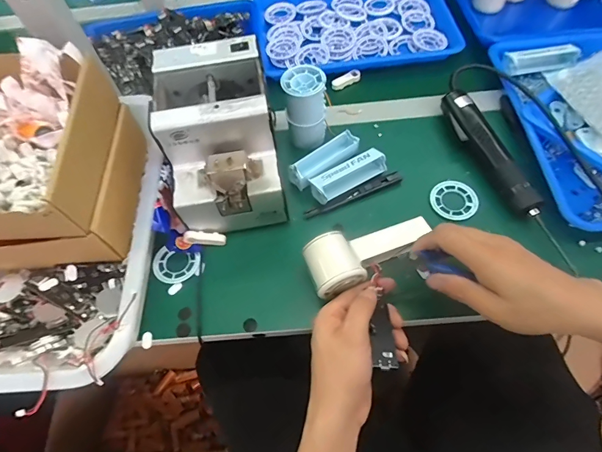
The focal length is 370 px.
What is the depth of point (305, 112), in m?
0.48
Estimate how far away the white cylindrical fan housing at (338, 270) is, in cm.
42.6
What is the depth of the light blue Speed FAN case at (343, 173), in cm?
49.3
